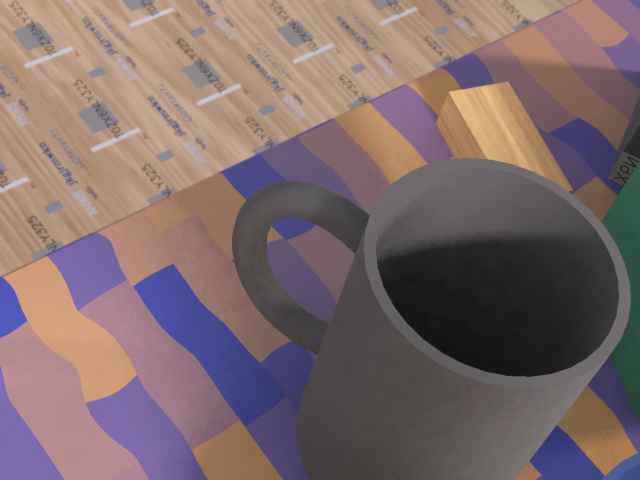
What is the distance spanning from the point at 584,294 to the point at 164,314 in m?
0.134

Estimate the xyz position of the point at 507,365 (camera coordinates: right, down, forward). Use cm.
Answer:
(5.7, 3.8, 36.5)

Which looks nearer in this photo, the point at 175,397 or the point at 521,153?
the point at 175,397

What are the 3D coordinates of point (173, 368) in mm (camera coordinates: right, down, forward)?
(-45, 39, 369)

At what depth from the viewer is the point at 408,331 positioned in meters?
0.279

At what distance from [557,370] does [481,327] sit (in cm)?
3.7

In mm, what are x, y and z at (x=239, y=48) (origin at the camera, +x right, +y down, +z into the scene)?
(-113, -269, 1696)

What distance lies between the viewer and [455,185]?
31.8 cm

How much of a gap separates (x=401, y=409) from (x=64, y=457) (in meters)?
0.107

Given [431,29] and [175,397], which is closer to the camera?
[175,397]

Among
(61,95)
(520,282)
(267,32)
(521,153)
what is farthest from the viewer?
(267,32)

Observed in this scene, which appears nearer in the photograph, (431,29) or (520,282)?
(520,282)

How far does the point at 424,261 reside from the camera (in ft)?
1.137

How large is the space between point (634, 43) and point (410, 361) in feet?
0.868

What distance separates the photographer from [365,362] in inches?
11.74

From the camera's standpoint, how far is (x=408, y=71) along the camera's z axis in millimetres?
1734

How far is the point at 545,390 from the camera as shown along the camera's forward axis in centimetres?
27.9

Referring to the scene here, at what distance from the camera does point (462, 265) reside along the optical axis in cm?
34.8

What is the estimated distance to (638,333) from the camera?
384 mm

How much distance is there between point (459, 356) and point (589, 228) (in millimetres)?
85

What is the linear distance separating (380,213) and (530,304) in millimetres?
69

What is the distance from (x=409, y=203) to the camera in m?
0.315

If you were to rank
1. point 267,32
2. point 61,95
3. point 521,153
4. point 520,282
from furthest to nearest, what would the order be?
1. point 267,32
2. point 61,95
3. point 521,153
4. point 520,282
